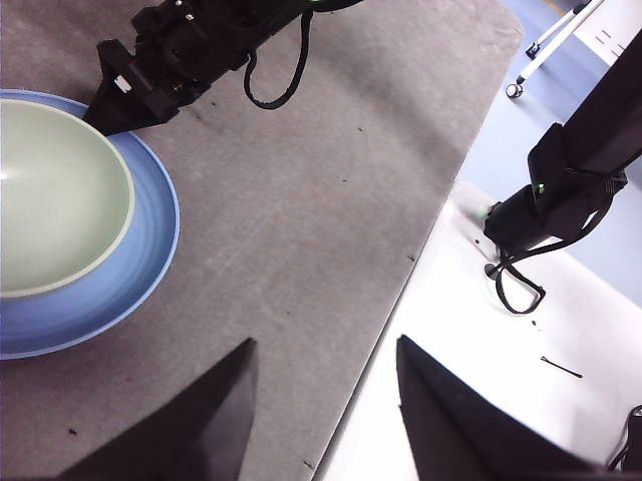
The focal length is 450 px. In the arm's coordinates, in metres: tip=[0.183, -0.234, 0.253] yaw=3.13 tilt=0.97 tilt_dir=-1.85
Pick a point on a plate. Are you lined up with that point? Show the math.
Plate: at (52, 321)
Spot straight below the gripper: (205, 460)
Error right in the image: about -0.109 m
Error up in the image: about 0.073 m
Image right, in the arm's axes = (cos(yaw), sin(yaw)) = (cos(3.13), sin(3.13)) = (-1.000, 0.012)
Image up, in the arm's axes = (-sin(yaw), cos(yaw)) = (-0.012, -1.000)
Move = error right * image right + error up * image up = -0.109 * (-1.000, 0.012) + 0.073 * (-0.012, -1.000) = (0.108, -0.074) m
New position = tip + move = (0.183, -0.234) + (0.108, -0.074) = (0.291, -0.308) m
Distance to move = sqrt(0.108^2 + (-0.074)^2) = 0.131 m
Lined up (within 0.02 m)? 0.131 >= 0.02, so no
